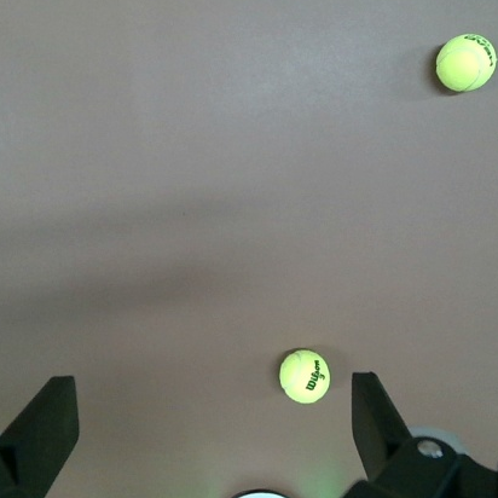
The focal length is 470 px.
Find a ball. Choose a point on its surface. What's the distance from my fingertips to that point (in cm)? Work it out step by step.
Where the fingertips would meet: pixel (214, 381), depth ≈ 16.4 cm
Ball: pixel (467, 61), depth ≈ 54.7 cm
Forward = object depth − fingertip depth = 54.7 − 16.4 = 38.3 cm
Right of the fingertips ≈ 27.1 cm
Down from the fingertips ≈ -23.6 cm
Straight-line distance = √(forward² + right² + down²) = √(38.3² + 27.1² + (-23.6)²) = 52.5 cm
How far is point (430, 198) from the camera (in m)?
0.633
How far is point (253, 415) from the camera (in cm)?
69.0
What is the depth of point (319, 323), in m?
0.665
